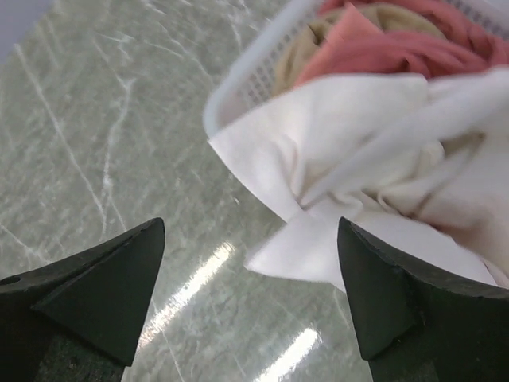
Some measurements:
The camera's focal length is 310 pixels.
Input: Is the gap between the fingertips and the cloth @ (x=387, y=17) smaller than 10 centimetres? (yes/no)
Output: No.
